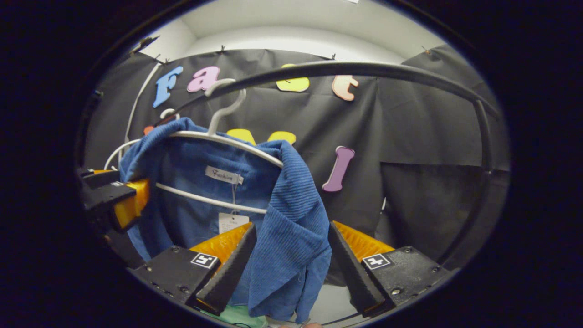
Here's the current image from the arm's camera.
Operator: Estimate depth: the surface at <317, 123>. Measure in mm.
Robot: Roughly 742 mm from the viewpoint.
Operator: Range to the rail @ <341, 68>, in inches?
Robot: I'd say 4 in.
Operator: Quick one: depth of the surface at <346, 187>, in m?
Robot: Depth: 0.78 m.
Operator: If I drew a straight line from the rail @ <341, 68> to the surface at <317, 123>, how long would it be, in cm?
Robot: Straight line: 67 cm.
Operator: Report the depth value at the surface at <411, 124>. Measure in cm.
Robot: Close to 53 cm.
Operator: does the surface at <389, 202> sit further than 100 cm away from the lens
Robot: nope
